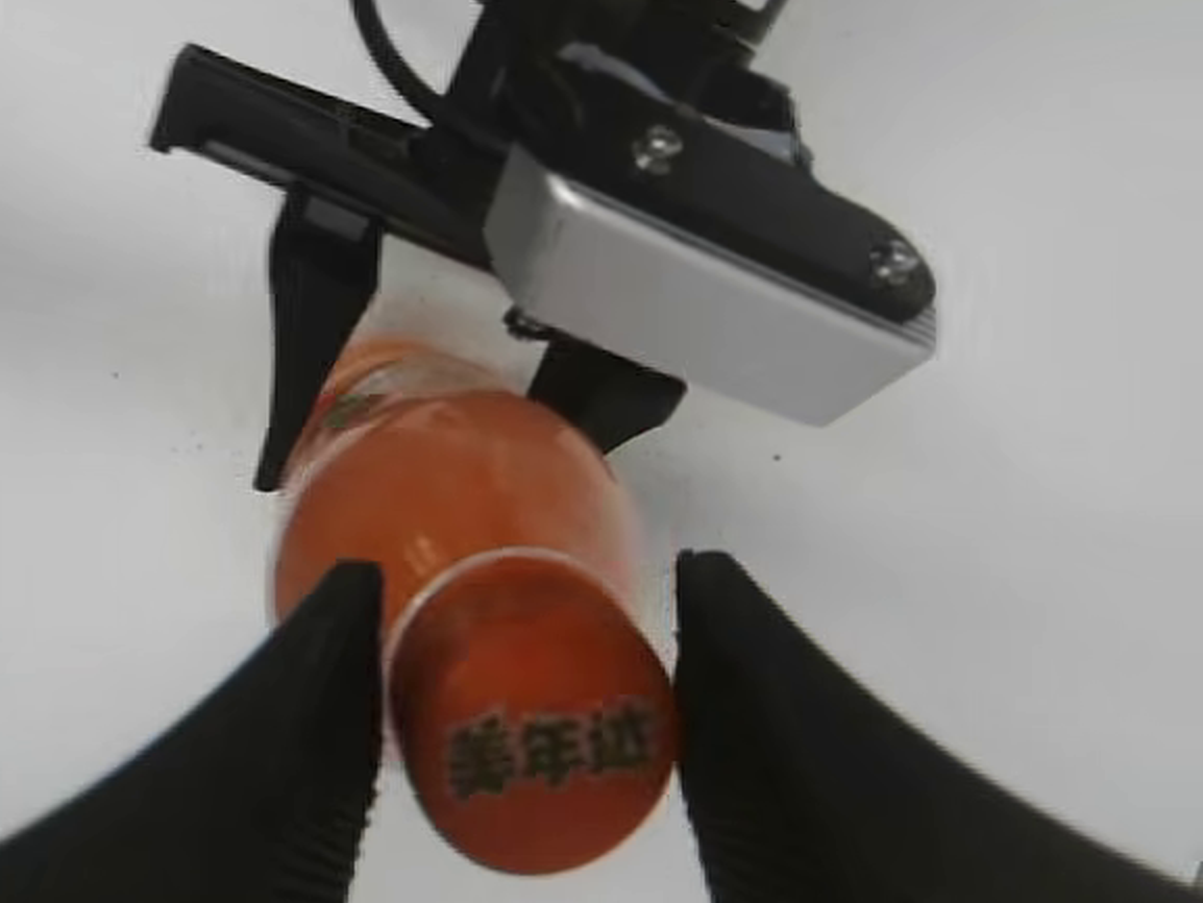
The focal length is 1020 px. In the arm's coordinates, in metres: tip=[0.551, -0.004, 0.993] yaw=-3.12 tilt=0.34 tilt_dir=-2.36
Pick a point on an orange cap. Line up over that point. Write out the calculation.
Orange cap: pixel (532, 724)
Spot straight below the gripper: (530, 639)
Offset right in the picture ≈ -0.005 m
Offset up in the picture ≈ -0.002 m
Picture right, in the arm's axes = (cos(yaw), sin(yaw)) = (cos(-3.12), sin(-3.12)) = (-1.000, -0.022)
Picture up, in the arm's axes = (-sin(yaw), cos(yaw)) = (0.022, -1.000)
Move = offset right · picture right + offset up · picture up = -0.005 · (-1.000, -0.022) + (-0.002) · (0.022, -1.000) = (0.005, 0.002) m
Target = tip + move = (0.551, -0.004) + (0.005, 0.002) = (0.556, -0.002) m
Distance to move = √(0.005² + 0.002²) = 0.005 m
Lined up before moving (within 0.02 m)? 0.005 < 0.02, so yes
